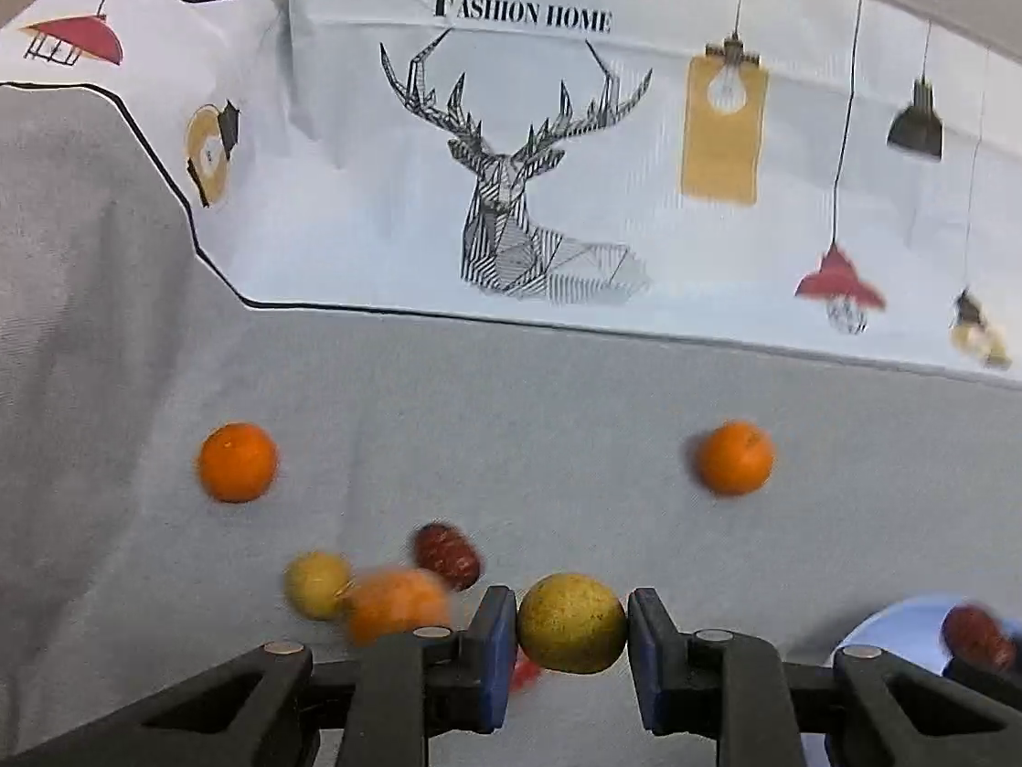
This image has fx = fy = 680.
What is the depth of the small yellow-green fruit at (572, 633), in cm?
14.8
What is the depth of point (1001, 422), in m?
0.44
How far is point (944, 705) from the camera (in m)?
0.08
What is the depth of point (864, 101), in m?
0.45
